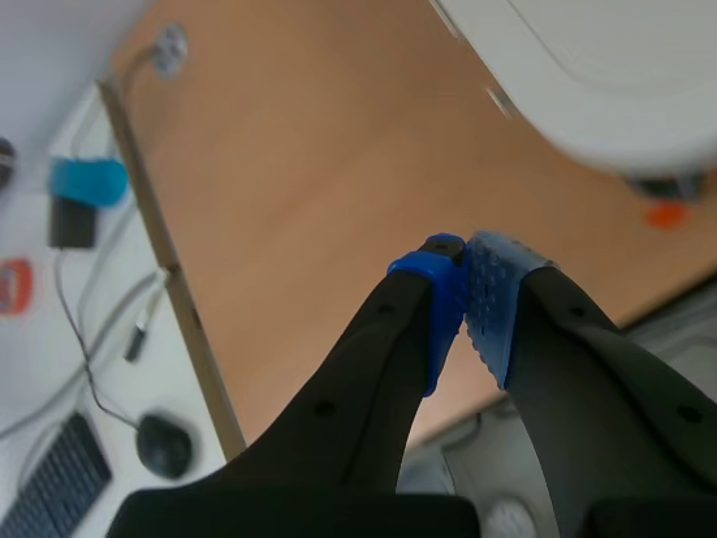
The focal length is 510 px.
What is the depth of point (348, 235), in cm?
49.5
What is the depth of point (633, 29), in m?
0.167
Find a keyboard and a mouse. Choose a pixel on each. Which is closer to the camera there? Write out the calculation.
Keyboard: at (70, 478), depth ≈ 65.7 cm
Mouse: at (163, 443), depth ≈ 56.2 cm
Comparison: 56.2 < 65.7
Answer: mouse
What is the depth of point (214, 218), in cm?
59.6
